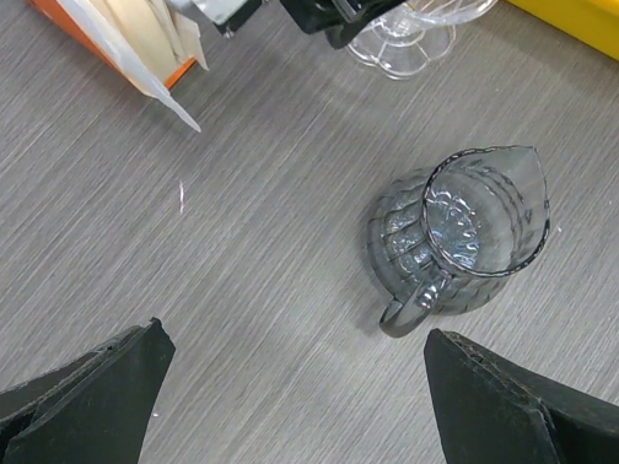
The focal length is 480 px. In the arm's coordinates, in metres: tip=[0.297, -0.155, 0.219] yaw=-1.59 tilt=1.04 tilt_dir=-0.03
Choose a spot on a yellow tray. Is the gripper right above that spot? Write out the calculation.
Yellow tray: at (608, 17)
Going straight down, the gripper lands at: (289, 353)
Gap right in the picture ≈ 0.234 m
Gap up in the picture ≈ 0.246 m
Picture right, in the arm's axes = (cos(yaw), sin(yaw)) = (cos(-1.59), sin(-1.59)) = (-0.019, -1.000)
Picture up, in the arm's axes = (-sin(yaw), cos(yaw)) = (1.000, -0.019)
Move = gap right * picture right + gap up * picture up = 0.234 * (-0.019, -1.000) + 0.246 * (1.000, -0.019) = (0.242, -0.239) m
Goal = tip + move = (0.297, -0.155) + (0.242, -0.239) = (0.539, -0.394) m
Length of the move = sqrt(0.242^2 + (-0.239)^2) = 0.340 m
Lined up (within 0.02 m)? 0.340 >= 0.02, so no
